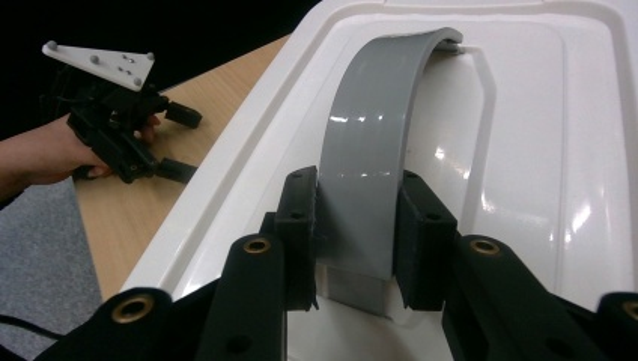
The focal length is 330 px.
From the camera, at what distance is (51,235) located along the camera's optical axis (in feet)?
3.804

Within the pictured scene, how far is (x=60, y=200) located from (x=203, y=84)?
1.161m

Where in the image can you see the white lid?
(527,151)

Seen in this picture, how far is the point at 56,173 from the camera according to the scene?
1.103ft

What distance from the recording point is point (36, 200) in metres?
1.276

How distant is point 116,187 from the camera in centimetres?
37.2

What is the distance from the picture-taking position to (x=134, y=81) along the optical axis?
286 mm

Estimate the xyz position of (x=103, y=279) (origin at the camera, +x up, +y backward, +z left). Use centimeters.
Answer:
(-9.2, -30.0, 19.9)

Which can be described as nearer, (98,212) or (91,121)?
(91,121)

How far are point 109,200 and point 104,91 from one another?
0.130 metres

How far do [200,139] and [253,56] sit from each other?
0.188 meters

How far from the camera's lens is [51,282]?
1.038 metres

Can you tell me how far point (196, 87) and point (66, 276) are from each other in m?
0.957

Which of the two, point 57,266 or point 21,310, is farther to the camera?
point 57,266

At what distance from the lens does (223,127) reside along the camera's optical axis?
418mm

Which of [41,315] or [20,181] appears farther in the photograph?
[41,315]

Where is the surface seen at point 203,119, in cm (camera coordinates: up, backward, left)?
(8.0, -43.2, 15.2)

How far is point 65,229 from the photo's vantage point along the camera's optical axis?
117.0cm
